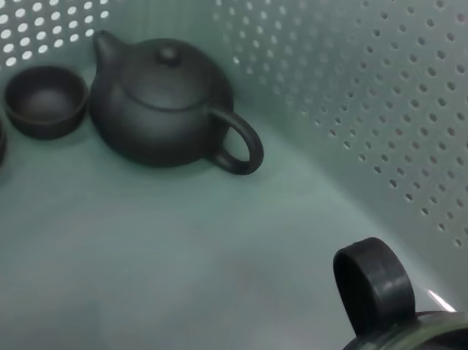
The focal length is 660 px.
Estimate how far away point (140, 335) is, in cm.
31.7
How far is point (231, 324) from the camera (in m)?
0.322
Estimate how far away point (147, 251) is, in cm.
34.6
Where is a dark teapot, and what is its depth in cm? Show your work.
Position in the image: (161, 98)
Edge pixels: (90, 95), (232, 109)
Apparent size = √((232 − 90)² + (109 − 95)²) = 143 px
Actual size ≈ 8.2 cm
Depth = focal length × actual size ÷ apparent size = 660 × 8.2 ÷ 143 = 37.8 cm
